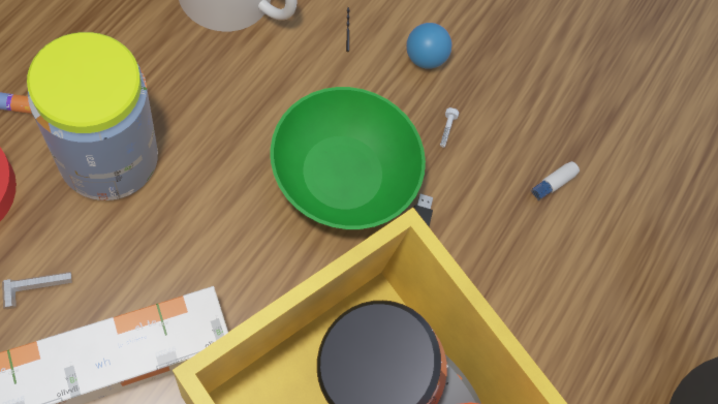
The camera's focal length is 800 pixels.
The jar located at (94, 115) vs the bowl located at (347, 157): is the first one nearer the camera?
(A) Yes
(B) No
A
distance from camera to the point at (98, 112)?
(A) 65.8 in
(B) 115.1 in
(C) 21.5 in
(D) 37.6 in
C
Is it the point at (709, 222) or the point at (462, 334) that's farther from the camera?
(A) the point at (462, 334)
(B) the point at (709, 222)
B
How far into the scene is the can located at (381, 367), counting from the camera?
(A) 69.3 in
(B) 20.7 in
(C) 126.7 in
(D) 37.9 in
B
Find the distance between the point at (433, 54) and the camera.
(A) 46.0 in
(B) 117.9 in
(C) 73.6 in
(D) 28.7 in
D
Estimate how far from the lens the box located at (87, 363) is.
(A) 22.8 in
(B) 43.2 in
A
